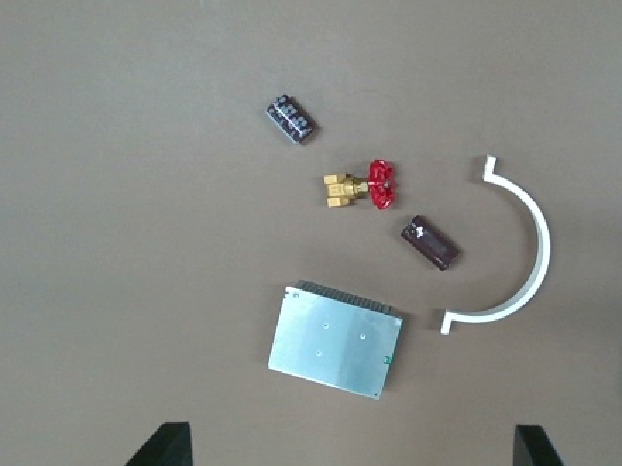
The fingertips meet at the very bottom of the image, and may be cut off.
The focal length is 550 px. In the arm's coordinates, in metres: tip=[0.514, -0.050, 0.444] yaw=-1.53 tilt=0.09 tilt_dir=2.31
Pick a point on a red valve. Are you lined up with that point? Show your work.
Red valve: pixel (380, 178)
Where the gripper would land: (405, 244)
Offset right in the picture ≈ -0.023 m
Offset up in the picture ≈ 0.074 m
Picture right, in the arm's axes = (cos(yaw), sin(yaw)) = (cos(-1.53), sin(-1.53)) = (0.041, -0.999)
Picture up, in the arm's axes = (-sin(yaw), cos(yaw)) = (0.999, 0.041)
Move = offset right * picture right + offset up * picture up = -0.023 * (0.041, -0.999) + 0.074 * (0.999, 0.041) = (0.073, 0.026) m
Target = tip + move = (0.514, -0.050) + (0.073, 0.026) = (0.587, -0.024) m
Distance to move = sqrt(0.073^2 + 0.026^2) = 0.077 m
Lined up (within 0.02 m)? 0.077 >= 0.02, so no
